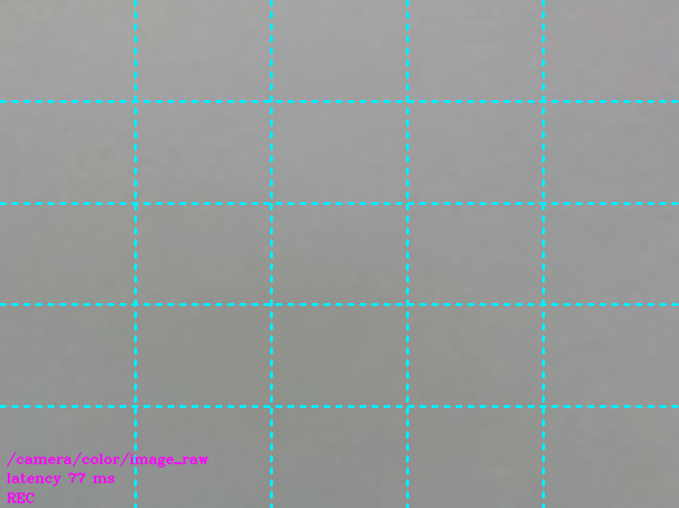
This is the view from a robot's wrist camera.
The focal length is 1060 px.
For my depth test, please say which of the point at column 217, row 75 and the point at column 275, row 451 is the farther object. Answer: point at column 217, row 75
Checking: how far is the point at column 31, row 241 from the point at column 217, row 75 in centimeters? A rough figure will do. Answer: 10
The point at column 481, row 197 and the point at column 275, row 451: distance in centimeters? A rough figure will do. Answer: 10
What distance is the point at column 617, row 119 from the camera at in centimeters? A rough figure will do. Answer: 32
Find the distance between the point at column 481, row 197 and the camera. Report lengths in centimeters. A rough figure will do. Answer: 29
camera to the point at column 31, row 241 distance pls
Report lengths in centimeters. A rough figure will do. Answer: 27
